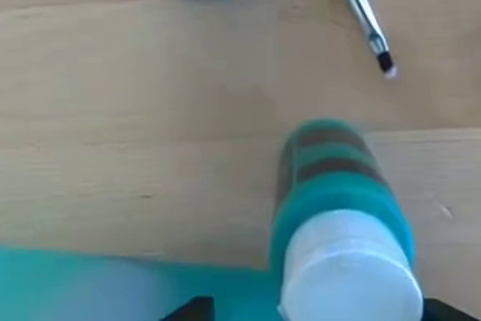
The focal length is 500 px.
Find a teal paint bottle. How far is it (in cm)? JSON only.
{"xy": [343, 235], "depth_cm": 9.2}
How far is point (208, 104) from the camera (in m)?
0.18
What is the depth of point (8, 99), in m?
0.18
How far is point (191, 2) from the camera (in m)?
0.16
